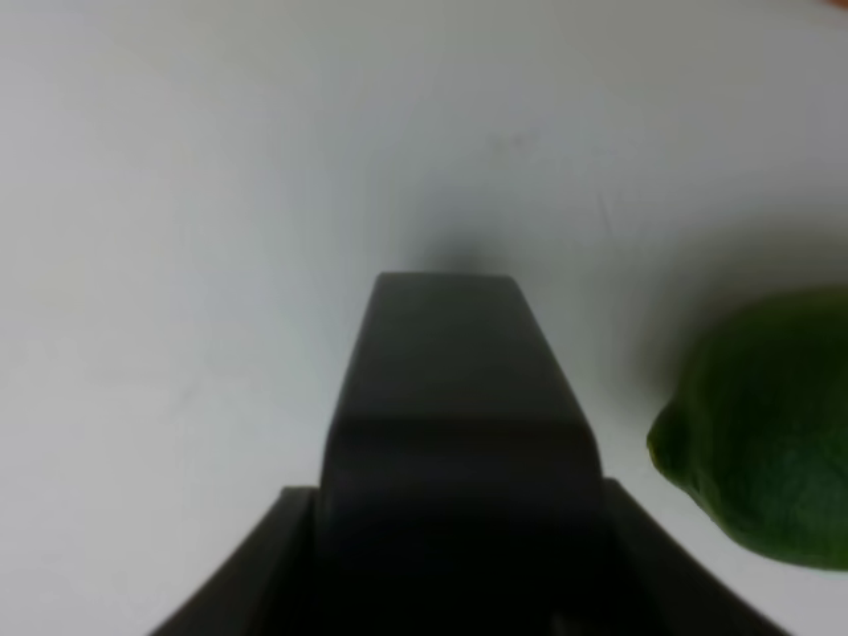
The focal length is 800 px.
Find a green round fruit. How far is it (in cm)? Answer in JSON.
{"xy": [749, 436], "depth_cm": 17.5}
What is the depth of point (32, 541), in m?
0.23
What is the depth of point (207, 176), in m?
0.20
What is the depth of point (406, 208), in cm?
20.4
